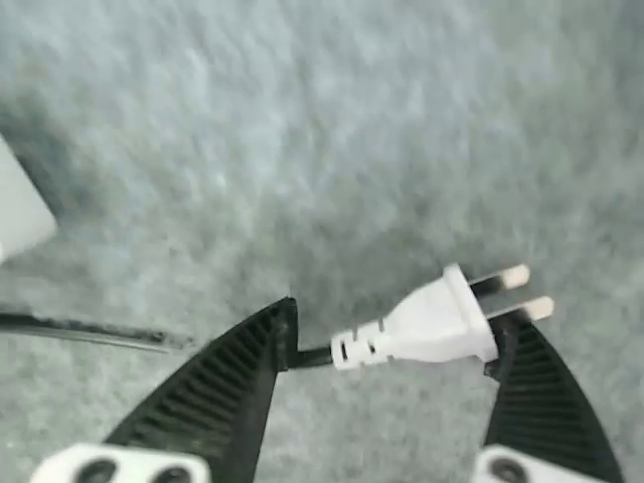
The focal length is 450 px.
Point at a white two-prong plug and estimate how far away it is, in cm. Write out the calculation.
Pixel: (439, 324)
Opposite edges: (439, 278), (443, 361)
Apparent size = √((443 − 439)² + (361 − 278)²) = 83 px
Physical size ≈ 2.1 cm
Distance from the camera = focal length × physical size ÷ apparent size = 450 × 2.1 ÷ 83 = 11.4 cm
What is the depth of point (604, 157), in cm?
10.9
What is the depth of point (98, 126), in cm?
10.6
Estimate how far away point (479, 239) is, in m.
0.116
